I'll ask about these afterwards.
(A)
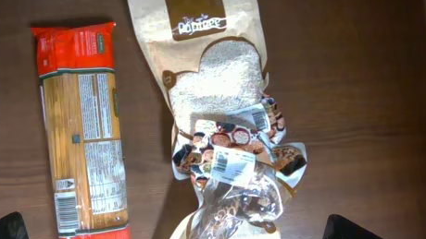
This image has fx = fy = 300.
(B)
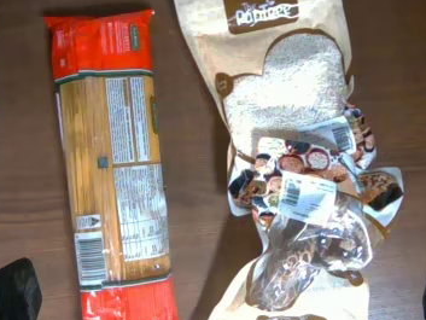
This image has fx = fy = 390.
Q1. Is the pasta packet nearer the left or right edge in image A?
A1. Left

